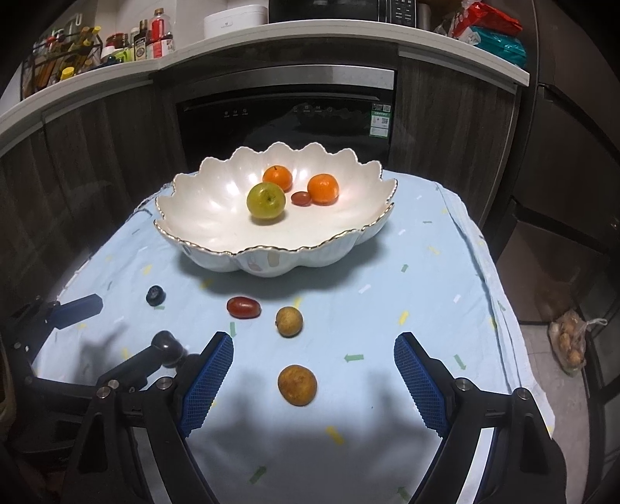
**Is the green fruit at [266, 202] narrow enough to fit in a gripper that opens to 24mm?
1) Yes
2) No**
2)

**To sit in the horizontal centre of the image, should the scalloped white bowl at [205, 219] move right or left?
1) left
2) right**
2)

